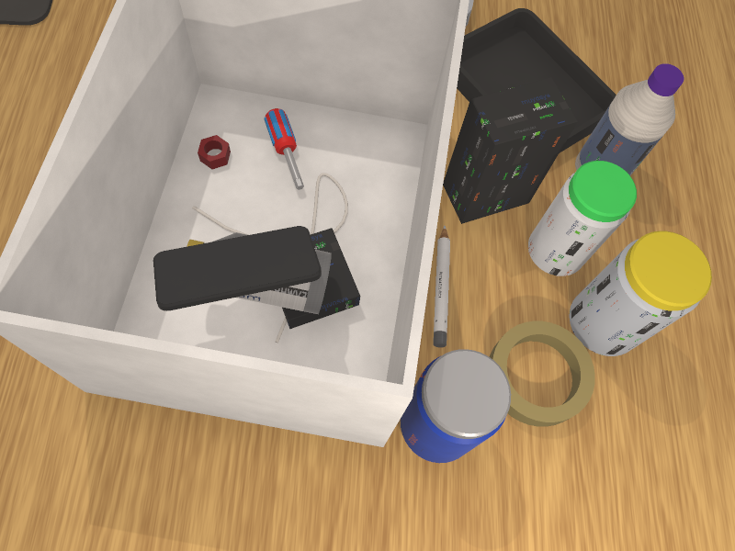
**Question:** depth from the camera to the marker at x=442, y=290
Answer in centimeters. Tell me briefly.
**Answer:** It's about 68.1 cm away.

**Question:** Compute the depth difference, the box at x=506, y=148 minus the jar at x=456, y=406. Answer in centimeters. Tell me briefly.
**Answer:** By about 10.2 cm.

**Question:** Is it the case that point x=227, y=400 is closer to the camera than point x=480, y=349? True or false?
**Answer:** True.

